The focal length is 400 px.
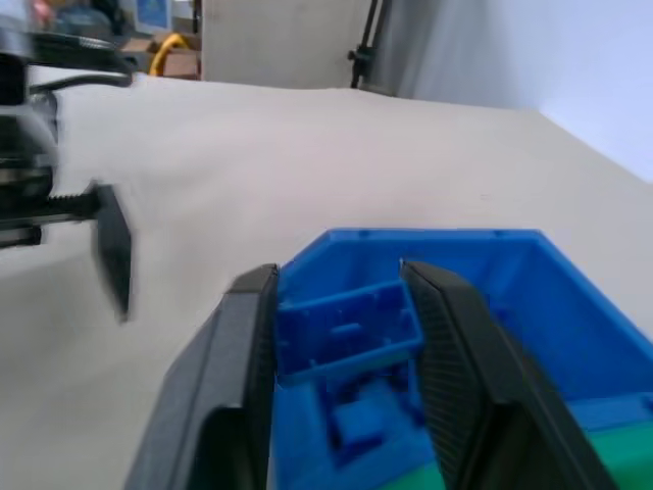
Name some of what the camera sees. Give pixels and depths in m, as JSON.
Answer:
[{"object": "blue block", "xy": [348, 330], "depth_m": 0.089}]

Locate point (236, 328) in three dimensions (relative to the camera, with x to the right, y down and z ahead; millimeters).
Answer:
(-14, 14, 68)

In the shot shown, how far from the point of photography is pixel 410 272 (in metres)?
0.092

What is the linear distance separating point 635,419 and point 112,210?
26.2 cm

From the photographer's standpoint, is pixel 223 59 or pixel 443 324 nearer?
pixel 443 324

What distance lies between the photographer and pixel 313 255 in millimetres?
203

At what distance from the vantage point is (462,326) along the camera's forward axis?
68 mm

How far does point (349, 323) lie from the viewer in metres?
0.090

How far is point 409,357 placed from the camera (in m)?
0.085

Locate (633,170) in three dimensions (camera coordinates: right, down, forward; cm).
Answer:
(52.1, -12.3, 66.7)

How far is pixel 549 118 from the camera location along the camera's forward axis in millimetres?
732

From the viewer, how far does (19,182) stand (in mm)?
185

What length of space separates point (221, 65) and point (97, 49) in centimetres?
76.6

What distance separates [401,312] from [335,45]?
98.4 cm

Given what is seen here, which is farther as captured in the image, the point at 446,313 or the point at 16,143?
the point at 16,143

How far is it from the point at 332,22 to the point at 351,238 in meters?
0.869

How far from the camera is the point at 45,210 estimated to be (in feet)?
0.647

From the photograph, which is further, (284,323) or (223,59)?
(223,59)
